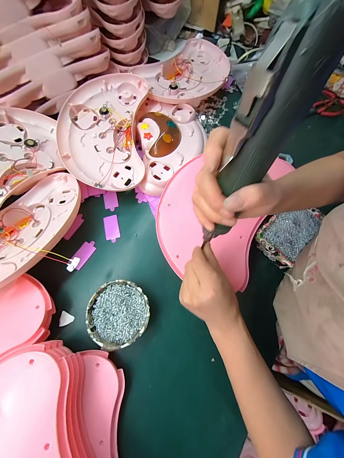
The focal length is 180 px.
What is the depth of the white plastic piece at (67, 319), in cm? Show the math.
Opposite edges: (63, 310), (63, 326)
Physical size ≈ 3.3 cm
Size in the image = 326 - 310 = 16 px
Distance from the camera = focal length · physical size / size in the image = 180 · 3.3 / 16 = 37.1 cm
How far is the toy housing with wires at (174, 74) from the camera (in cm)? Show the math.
Opposite edges: (148, 96), (227, 57)
Physical size ≈ 27.7 cm
Size in the image = √((227 - 148)² + (96 - 57)²) = 88 px
Distance from the camera = focal length · physical size / size in the image = 180 · 27.7 / 88 = 56.7 cm
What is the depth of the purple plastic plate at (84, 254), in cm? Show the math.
Opposite edges: (94, 246), (75, 269)
Physical size ≈ 6.9 cm
Size in the image = √((94 - 75)² + (269 - 246)²) = 30 px
Distance from the camera = focal length · physical size / size in the image = 180 · 6.9 / 30 = 41.4 cm
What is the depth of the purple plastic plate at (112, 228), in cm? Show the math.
Opposite edges: (109, 215), (114, 242)
Physical size ≈ 6.5 cm
Size in the image = √((114 - 109)² + (242 - 215)²) = 27 px
Distance from the camera = focal length · physical size / size in the image = 180 · 6.5 / 27 = 43.3 cm
